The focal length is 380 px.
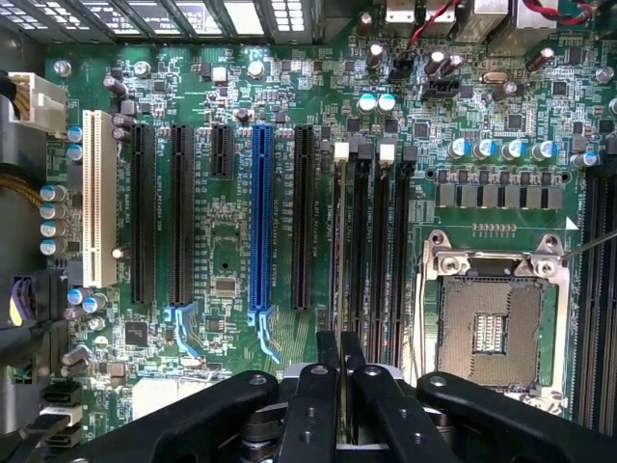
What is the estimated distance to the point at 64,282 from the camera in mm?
193

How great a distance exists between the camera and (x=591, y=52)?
0.183m

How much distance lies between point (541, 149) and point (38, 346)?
0.237 meters

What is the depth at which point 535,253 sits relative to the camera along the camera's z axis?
188 millimetres

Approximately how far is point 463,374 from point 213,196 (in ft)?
0.512

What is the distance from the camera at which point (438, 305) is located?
19.1cm

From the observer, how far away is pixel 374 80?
188 mm

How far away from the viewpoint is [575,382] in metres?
0.190

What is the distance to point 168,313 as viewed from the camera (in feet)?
0.601

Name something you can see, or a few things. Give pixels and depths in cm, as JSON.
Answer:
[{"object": "motherboard", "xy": [242, 319], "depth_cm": 19.7}, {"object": "ram", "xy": [337, 251], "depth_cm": 18.9}]

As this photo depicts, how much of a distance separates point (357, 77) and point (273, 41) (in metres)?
0.046

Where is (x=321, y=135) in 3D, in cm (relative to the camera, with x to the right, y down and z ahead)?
(0.7, -5.0, 19.0)

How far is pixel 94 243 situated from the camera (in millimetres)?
184

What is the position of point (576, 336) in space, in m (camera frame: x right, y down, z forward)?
(0.135, 0.051, 0.189)
